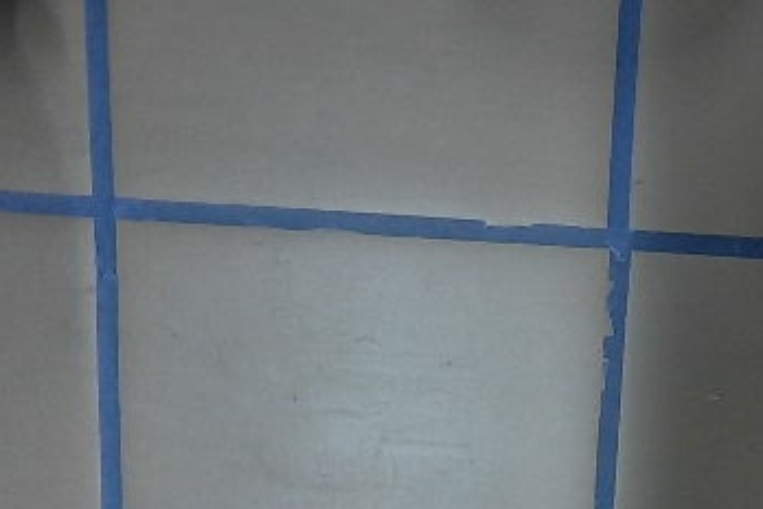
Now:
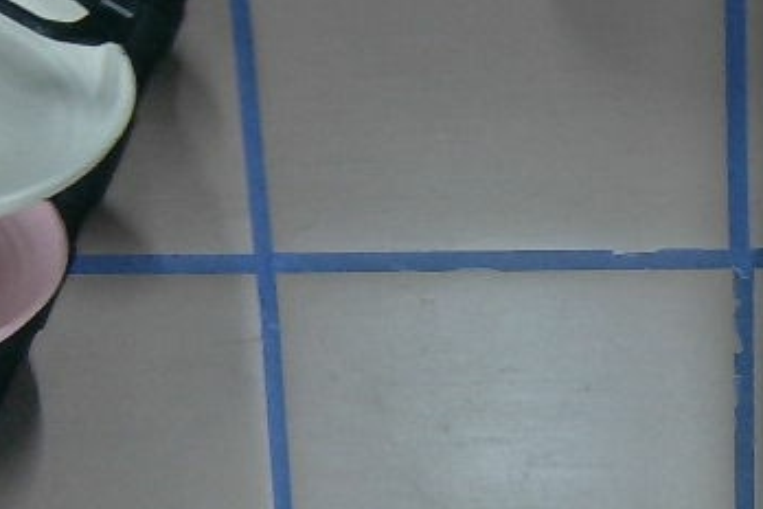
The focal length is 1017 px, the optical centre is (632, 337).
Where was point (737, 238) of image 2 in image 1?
[617, 218]
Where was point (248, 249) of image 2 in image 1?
[87, 190]
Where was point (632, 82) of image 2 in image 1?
[517, 45]
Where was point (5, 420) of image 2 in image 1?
out of view
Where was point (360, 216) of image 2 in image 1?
[214, 163]
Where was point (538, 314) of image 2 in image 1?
[402, 283]
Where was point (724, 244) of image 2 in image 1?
[602, 223]
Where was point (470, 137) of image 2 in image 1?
[339, 88]
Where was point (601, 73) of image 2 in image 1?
[485, 33]
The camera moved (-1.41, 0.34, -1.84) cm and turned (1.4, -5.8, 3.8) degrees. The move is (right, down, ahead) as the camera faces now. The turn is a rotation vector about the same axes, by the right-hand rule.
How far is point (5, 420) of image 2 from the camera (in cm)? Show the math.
Same point in image 1: out of view, so can't triangulate
Estimated depth ≈ 53.6 cm
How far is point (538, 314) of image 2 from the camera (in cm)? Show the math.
Same point in image 1: (402, 283)
Lens distortion: small
Without the rotation = (402, 283) rotated by (-1.4, 5.8, -3.8) degrees = (506, 320)
Parallax in x = 506 − 538 = -32 px
Pixels from centre = 506 − 632 = -126 px
Depth = (focal length × move right − pixels from centre × move ahead) ÷ parallax = (1017 × (-1.41) − (-126) × (-1.84)) ÷ (-32) = (-1433.97 − 231.84) ÷ (-32) = -1665.81 ÷ (-32) = 52.1 cm
